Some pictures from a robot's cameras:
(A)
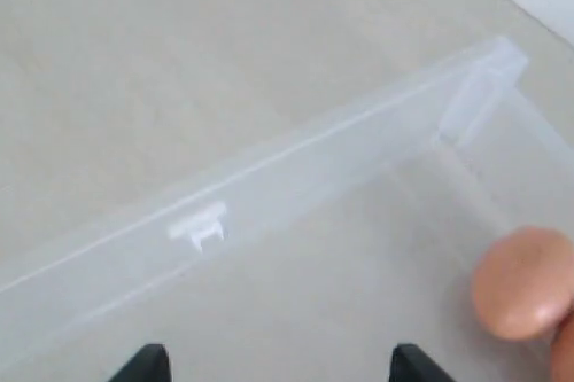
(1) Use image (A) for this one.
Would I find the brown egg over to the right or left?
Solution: Right
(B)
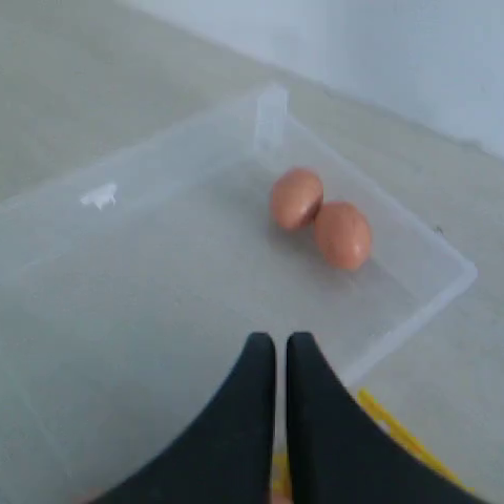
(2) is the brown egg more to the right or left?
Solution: Right
